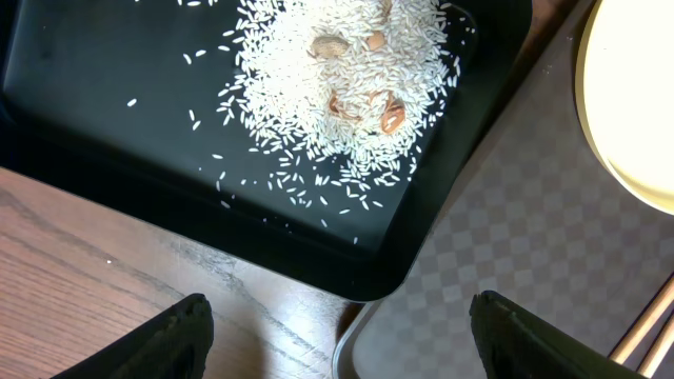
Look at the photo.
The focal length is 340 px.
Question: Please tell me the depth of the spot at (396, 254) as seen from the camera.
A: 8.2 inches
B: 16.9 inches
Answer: A

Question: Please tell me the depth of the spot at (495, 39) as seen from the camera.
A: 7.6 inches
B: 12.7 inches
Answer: A

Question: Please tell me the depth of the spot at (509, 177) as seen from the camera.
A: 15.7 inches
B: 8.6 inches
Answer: B

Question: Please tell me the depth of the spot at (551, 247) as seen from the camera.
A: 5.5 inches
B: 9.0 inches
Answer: B

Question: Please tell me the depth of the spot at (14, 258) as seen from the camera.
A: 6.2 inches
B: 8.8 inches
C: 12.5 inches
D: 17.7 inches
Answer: B

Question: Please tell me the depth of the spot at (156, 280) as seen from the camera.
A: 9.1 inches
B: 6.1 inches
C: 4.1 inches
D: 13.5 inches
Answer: A

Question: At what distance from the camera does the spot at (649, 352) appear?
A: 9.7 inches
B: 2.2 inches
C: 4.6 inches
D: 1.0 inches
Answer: A

